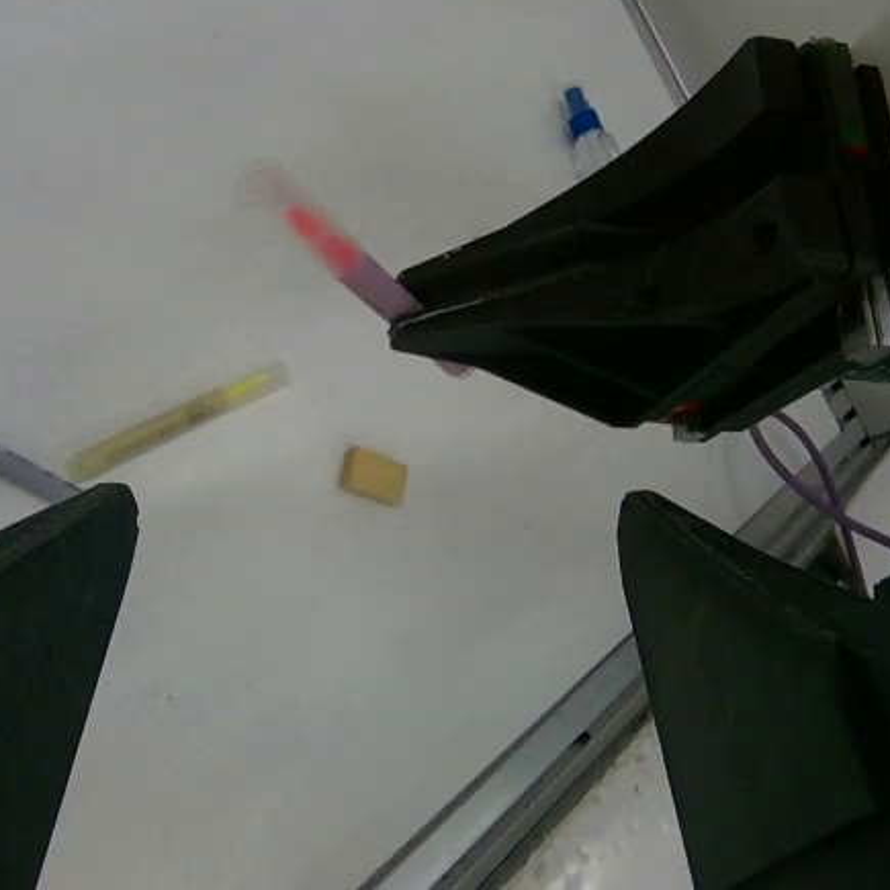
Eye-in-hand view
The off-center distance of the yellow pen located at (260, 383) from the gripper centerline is 6.6 centimeters to the left.
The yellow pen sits 40.5 centimeters from the camera.
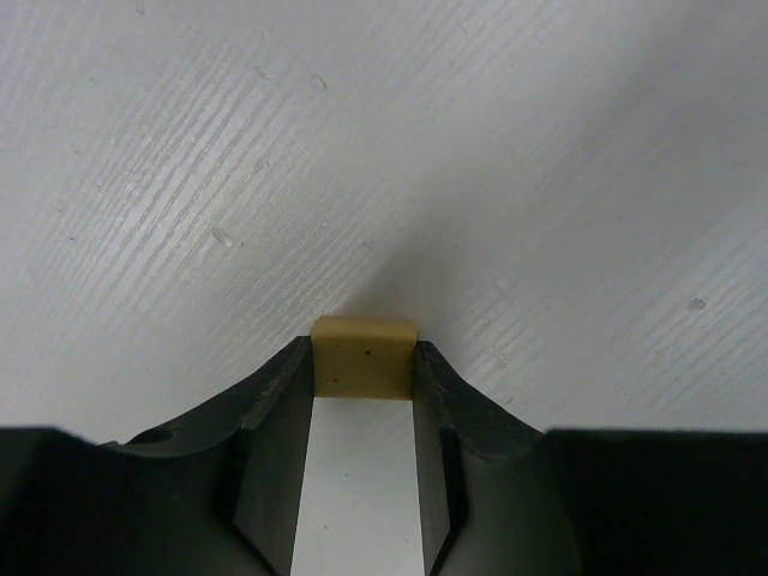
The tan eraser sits 14.0 centimeters from the camera.
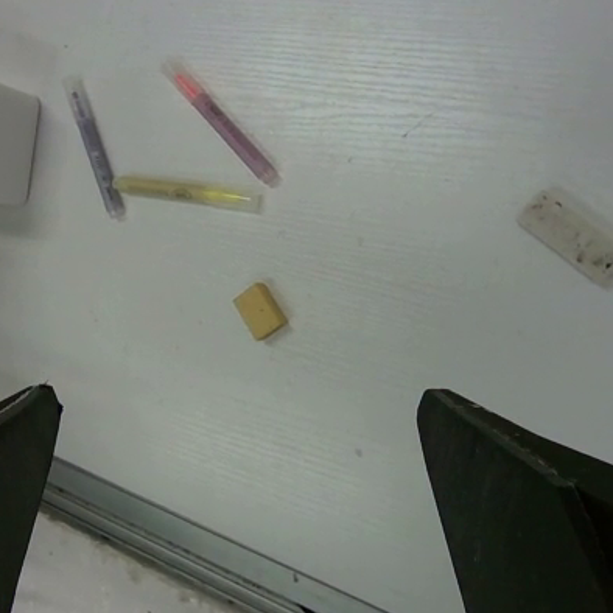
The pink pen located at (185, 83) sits 42.8 centimeters from the camera.
